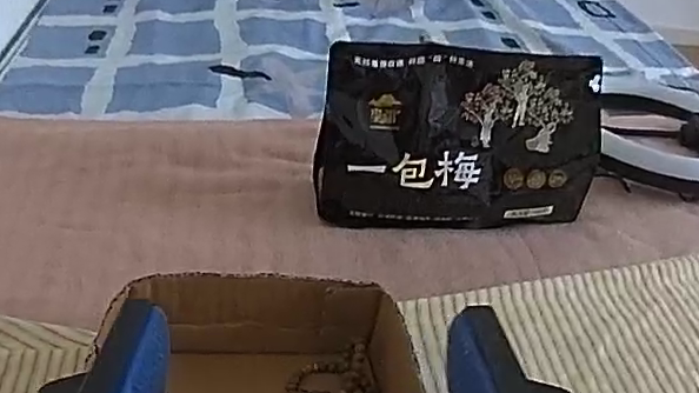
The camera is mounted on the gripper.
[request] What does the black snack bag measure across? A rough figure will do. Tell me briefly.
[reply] Probably around 147 millimetres.
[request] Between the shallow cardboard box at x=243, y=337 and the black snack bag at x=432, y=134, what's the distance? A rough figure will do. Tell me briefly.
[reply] Best guess: 228 millimetres.
